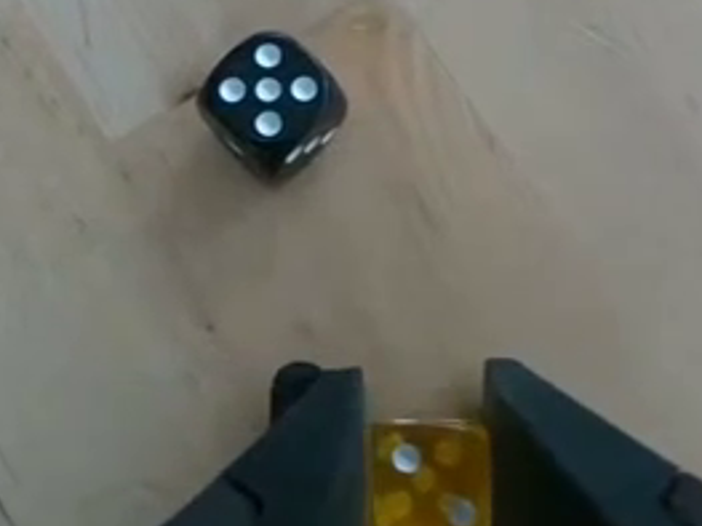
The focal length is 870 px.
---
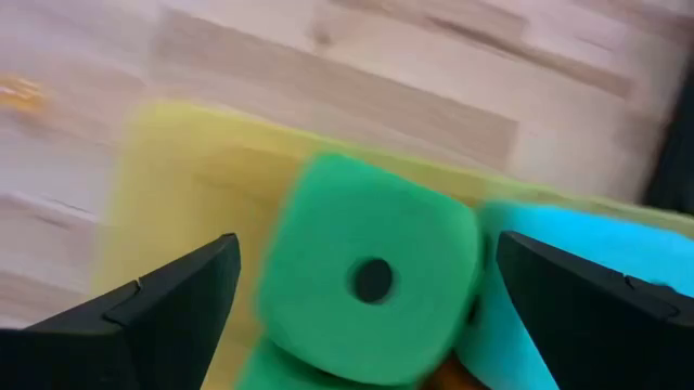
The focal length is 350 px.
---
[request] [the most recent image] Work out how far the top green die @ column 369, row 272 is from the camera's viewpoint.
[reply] ~130 mm
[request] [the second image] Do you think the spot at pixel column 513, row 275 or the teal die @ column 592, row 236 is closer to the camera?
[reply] the spot at pixel column 513, row 275
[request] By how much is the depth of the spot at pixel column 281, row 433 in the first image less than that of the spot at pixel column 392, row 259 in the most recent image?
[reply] 46 mm
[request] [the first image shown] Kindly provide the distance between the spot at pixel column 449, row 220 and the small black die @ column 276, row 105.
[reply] ~28 mm
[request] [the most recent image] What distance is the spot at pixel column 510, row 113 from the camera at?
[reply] ~208 mm
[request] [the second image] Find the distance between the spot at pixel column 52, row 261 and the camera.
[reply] ~212 mm
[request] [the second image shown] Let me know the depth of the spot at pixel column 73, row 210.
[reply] ~211 mm
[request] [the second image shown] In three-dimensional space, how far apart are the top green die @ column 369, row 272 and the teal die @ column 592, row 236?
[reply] ~85 mm
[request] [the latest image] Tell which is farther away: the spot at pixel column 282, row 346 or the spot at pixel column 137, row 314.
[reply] the spot at pixel column 282, row 346
